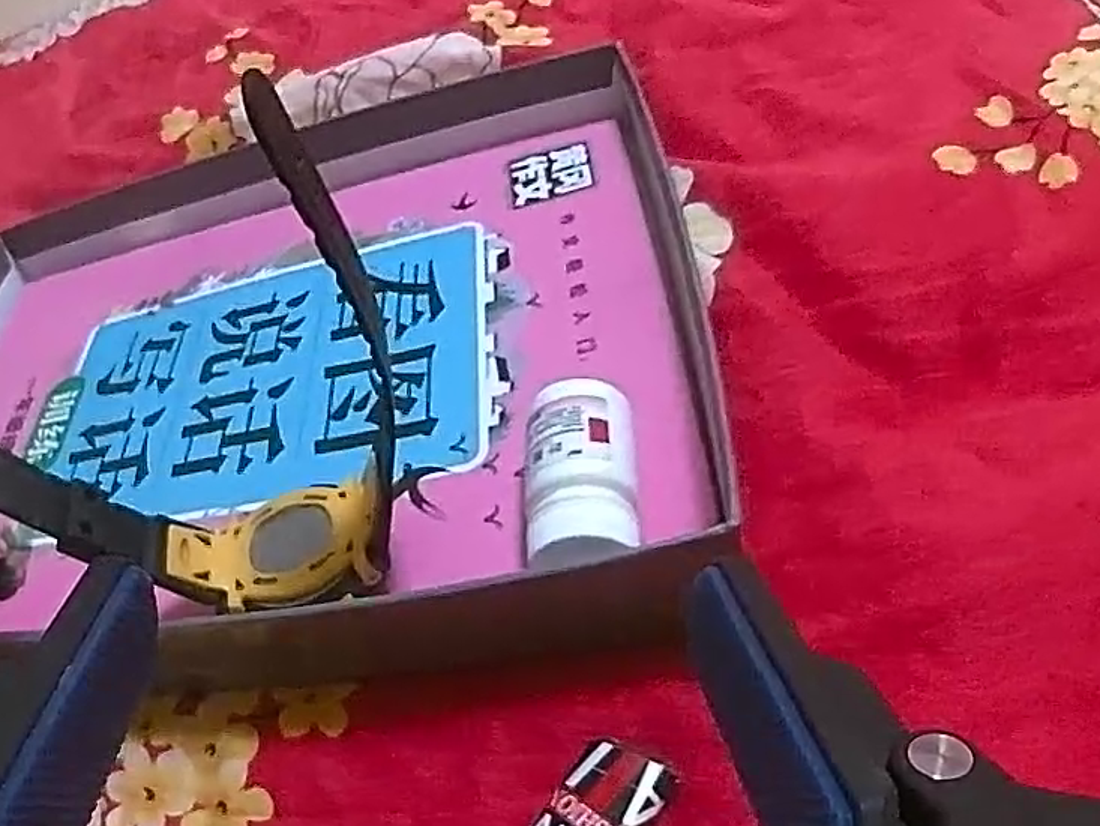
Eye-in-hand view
Question: To move the yellow-and-black watch to the centre of the picture, should it be slid right or left?
Answer: right

Question: To decrease the gap between the small white bottle seen at (x=584, y=470) and the yellow-and-black watch by moving only the small white bottle seen at (x=584, y=470), do I sweep it right or left in the image?
Answer: left

